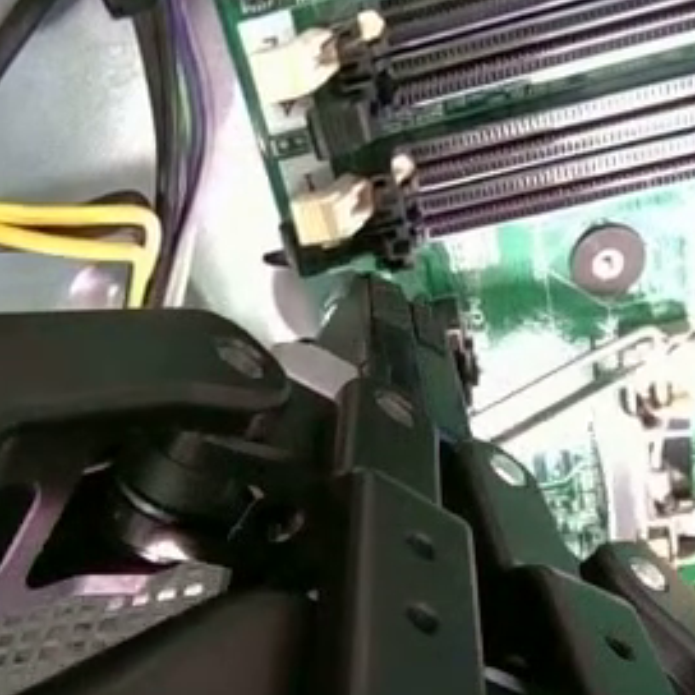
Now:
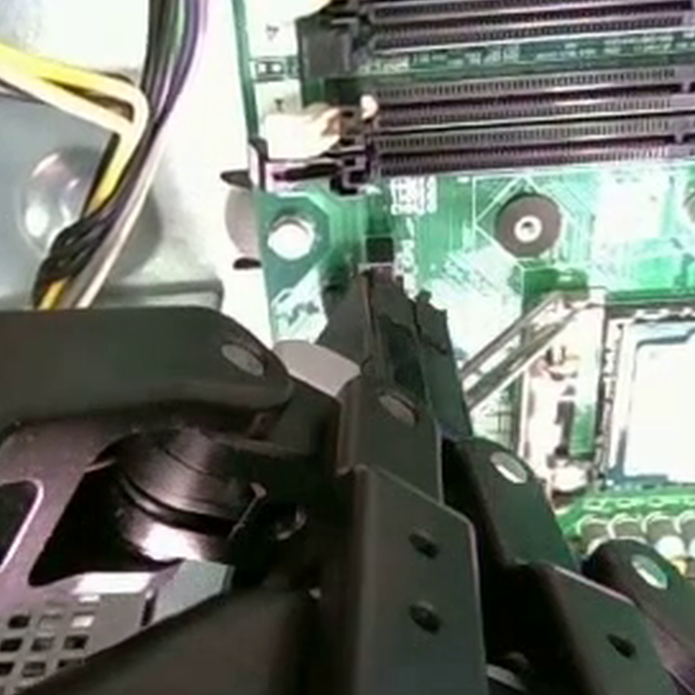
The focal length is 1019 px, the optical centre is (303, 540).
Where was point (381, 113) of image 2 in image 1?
[419, 172]
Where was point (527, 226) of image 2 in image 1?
[607, 261]
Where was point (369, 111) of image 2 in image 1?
[404, 172]
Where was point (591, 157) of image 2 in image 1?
[668, 176]
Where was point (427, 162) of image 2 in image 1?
[480, 214]
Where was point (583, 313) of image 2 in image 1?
[687, 344]
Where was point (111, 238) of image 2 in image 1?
hidden
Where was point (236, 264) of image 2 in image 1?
hidden
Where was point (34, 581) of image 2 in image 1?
on the gripper
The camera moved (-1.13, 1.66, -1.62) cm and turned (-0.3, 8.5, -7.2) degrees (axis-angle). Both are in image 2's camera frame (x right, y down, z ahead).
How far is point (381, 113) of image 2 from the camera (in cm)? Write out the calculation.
Same point in image 1: (419, 172)
Lens distortion: small
Without the rotation = (419, 172) rotated by (0.3, -8.5, 7.2) degrees = (313, 177)
Disparity in x = 313 − 381 = -68 px
Pixels from centre = 313 − 303 = 10 px
Depth = (focal length × move right − pixels from centre × move ahead) / disparity = (1019 × (-1.13) − 10 × (-1.62)) / (-68) = (-1151.47 − (-16.2)) / (-68) = -1135.27 / (-68) = 16.7 cm
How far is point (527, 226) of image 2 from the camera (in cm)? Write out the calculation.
Same point in image 1: (607, 261)
Lens distortion: small
Without the rotation = (607, 261) rotated by (0.3, -8.5, 7.2) degrees = (480, 295)
Disparity in y = 295 − 226 = 69 px
Pixels from centre = 295 − 540 = -245 px
Depth = (focal length × move down − pixels from centre × move ahead) / disparity = (1019 × 1.66 − (-245) × (-1.62)) / 69 = (1691.54 − 396.9) / 69 = 1294.64 / 69 = 18.8 cm
